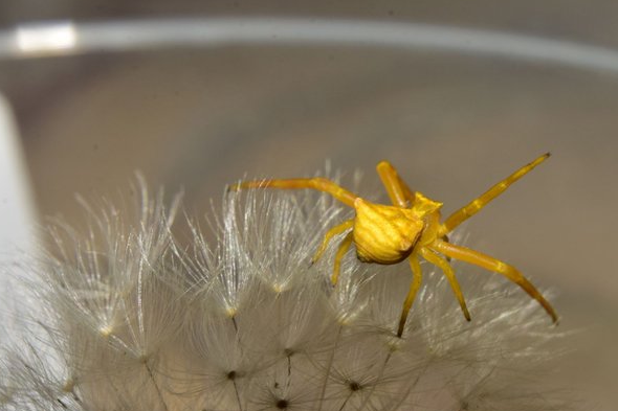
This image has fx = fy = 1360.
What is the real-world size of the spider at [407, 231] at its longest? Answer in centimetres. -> approx. 2.0 cm
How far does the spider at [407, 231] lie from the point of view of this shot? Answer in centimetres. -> approx. 7.6 cm
